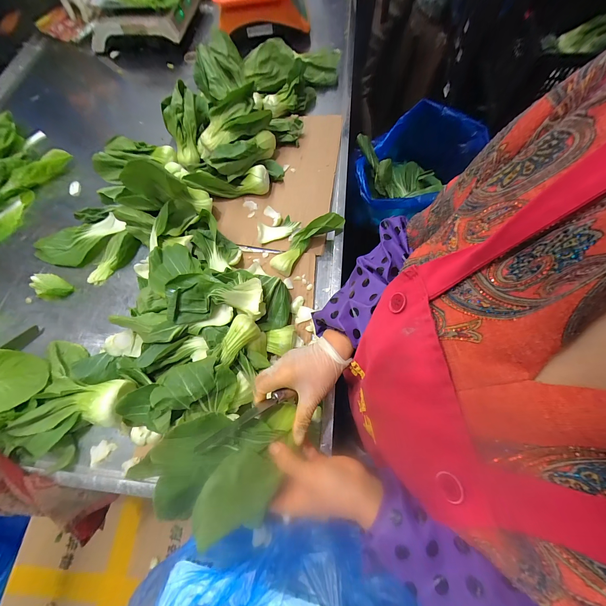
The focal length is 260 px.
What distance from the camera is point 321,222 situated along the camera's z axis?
527 millimetres

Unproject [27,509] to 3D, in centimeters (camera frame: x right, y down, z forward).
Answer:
(-41.0, 30.7, 39.4)

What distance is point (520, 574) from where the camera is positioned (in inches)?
6.29

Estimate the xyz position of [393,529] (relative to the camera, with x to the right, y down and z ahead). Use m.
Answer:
(0.085, 0.213, 0.249)

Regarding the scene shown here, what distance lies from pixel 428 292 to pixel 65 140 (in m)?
1.263

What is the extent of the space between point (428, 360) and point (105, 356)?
51.6 centimetres

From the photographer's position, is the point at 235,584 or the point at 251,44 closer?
the point at 235,584

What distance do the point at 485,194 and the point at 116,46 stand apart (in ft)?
3.684

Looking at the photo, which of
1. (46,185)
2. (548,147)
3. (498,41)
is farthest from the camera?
(498,41)

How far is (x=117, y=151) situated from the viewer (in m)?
0.601

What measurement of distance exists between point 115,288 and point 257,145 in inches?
17.03

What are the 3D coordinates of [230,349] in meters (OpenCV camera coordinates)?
(-0.114, 0.074, 0.421)

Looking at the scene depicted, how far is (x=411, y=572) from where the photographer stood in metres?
0.238

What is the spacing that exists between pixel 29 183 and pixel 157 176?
40.2 centimetres

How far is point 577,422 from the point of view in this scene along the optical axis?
0.133 m

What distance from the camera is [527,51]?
80.8 centimetres

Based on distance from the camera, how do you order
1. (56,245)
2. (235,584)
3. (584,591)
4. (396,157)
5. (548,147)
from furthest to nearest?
(396,157) → (56,245) → (235,584) → (548,147) → (584,591)

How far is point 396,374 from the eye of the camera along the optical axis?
0.227 m

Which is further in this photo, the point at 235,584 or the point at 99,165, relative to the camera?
the point at 99,165

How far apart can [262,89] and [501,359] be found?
32.43 inches

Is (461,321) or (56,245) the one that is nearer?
(461,321)

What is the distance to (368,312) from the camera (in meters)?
0.327

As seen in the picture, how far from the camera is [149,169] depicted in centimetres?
45.8
